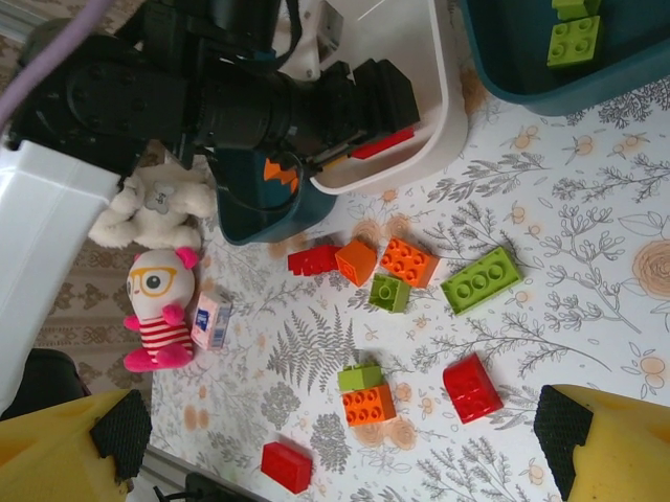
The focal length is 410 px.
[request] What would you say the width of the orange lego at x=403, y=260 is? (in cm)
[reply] 3.1
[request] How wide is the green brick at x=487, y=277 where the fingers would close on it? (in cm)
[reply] 3.1
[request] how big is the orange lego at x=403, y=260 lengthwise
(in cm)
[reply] 5.1
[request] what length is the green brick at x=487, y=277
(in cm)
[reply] 6.6
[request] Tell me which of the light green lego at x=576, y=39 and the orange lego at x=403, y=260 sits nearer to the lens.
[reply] light green lego
